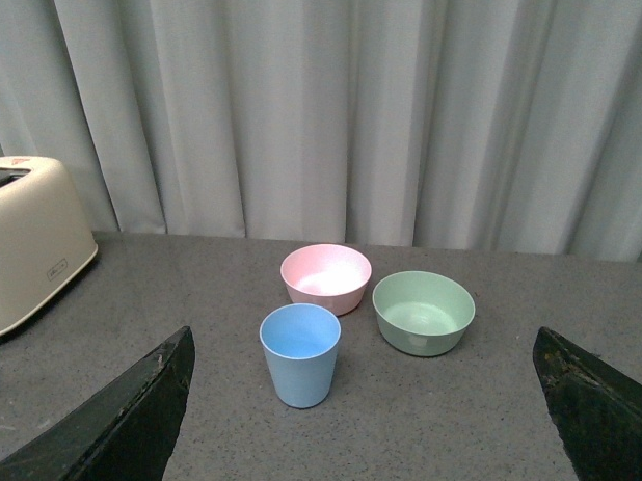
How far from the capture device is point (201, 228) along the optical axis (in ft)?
2.307

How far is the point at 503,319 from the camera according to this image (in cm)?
52.8

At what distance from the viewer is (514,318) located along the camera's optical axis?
530mm

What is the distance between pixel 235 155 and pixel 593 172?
546 mm

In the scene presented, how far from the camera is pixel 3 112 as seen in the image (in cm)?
61.0

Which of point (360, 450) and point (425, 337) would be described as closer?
point (360, 450)

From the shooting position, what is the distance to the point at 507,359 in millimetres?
468

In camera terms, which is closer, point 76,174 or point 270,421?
point 270,421

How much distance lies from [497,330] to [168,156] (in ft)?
1.758

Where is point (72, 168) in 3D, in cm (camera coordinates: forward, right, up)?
(64.7, -39.2, 11.3)

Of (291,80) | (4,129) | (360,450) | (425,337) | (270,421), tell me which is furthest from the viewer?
(4,129)

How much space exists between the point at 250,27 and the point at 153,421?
1.853 ft

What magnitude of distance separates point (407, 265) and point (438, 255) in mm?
63

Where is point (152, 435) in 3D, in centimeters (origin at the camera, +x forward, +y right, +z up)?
(7.9, -3.3, -3.8)

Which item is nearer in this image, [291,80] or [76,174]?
[291,80]

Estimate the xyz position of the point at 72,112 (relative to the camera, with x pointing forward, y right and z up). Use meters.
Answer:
(0.606, -0.366, 0.188)

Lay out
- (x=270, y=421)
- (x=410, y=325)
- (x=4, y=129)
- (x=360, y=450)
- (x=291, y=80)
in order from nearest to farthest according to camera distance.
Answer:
(x=360, y=450) < (x=270, y=421) < (x=410, y=325) < (x=291, y=80) < (x=4, y=129)

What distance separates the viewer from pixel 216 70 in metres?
0.560

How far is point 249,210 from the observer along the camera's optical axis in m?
0.697

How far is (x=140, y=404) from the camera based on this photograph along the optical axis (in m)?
0.074

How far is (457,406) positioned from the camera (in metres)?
0.414

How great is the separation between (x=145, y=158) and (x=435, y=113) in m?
0.449

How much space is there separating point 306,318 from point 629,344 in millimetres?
392
